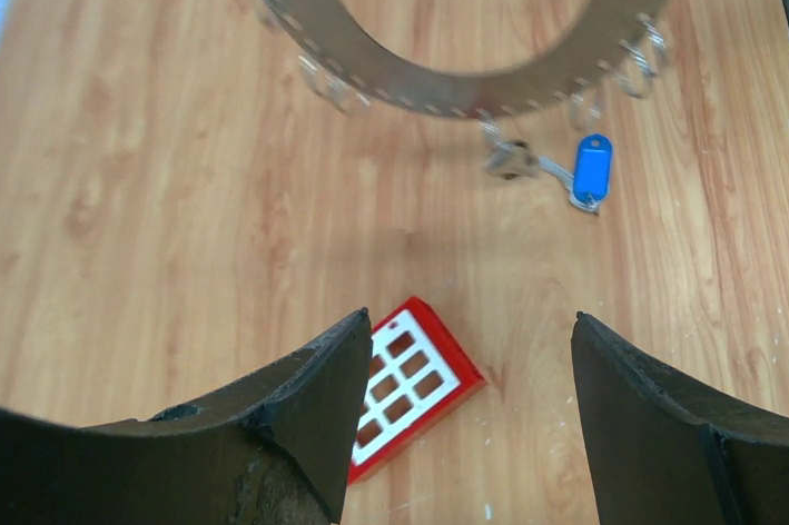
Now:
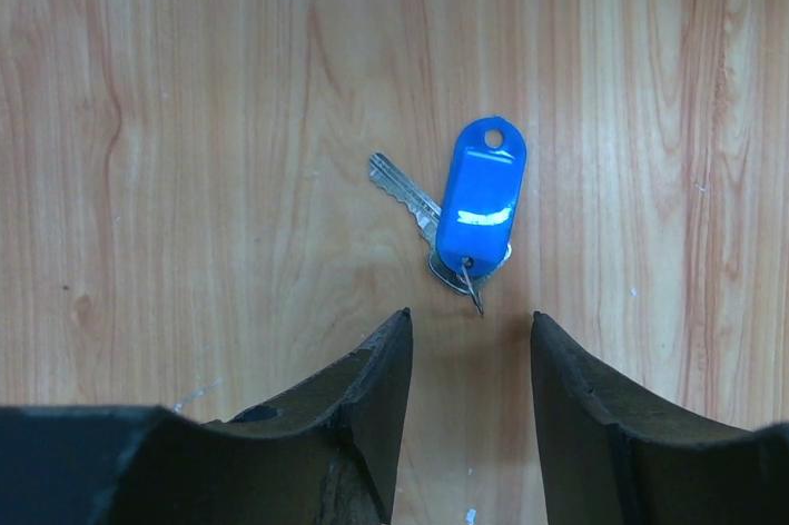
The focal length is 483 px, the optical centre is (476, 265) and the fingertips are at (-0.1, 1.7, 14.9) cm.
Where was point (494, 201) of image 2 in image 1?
[599, 169]
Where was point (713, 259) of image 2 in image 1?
[718, 182]
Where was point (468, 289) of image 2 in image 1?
[592, 208]
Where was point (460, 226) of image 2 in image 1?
[583, 182]
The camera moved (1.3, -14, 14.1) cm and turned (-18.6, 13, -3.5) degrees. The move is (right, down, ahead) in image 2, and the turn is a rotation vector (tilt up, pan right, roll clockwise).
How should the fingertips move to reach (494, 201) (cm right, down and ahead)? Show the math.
Match in image 1: (599, 169)
Lens distortion: small
Without the rotation = (599, 169) rotated by (18.6, -13, 3.5) degrees = (505, 0)
Parallax in y = 0 - 201 = -201 px
Pixels from centre = 0 - 265 = -265 px
Depth = (focal length · move down - pixels from centre · move ahead) / parallax = (483 · (-14) - (-265) · 14.1) / (-201) = (-6762 - (-3736.5)) / (-201) = -3025.5 / (-201) = 15.1 cm
Right of the camera = (x - centre x) · depth / focal length = (494 - 476) · 15.1 / 483 = 0.6 cm
Down from the camera = (y - centre y) · depth / focal length = (201 - 265) · 15.1 / 483 = -2.0 cm
From the fingertips = (right, down, depth) - fingertips = (0.6, -2.0, 15.1) - (-0.1, 1.7, 14.9) = (0.7, -3.7, 0.2) cm
Would the fingertips close on that exact spot? no
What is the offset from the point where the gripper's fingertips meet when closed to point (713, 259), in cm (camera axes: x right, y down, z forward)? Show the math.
Match in image 1: (718, 182)
Lens distortion: small
Without the rotation = (718, 182) rotated by (18.6, -13, 3.5) degrees = (620, 33)
Parallax in y = 33 - 259 = -226 px
Pixels from centre = 33 - 265 = -232 px
Depth = (focal length · move down - pixels from centre · move ahead) / parallax = (483 · (-14) - (-232) · 14.1) / (-226) = (-6762 - (-3271.2)) / (-226) = -3490.8 / (-226) = 15.4 cm
Right of the camera = (x - centre x) · depth / focal length = (713 - 476) · 15.4 / 483 = 7.6 cm
Down from the camera = (y - centre y) · depth / focal length = (259 - 265) · 15.4 / 483 = -0.2 cm
From the fingertips = (right, down, depth) - fingertips = (7.6, -0.2, 15.4) - (-0.1, 1.7, 14.9) = (7.7, -1.9, 0.5) cm
Would the fingertips close on that exact spot? no
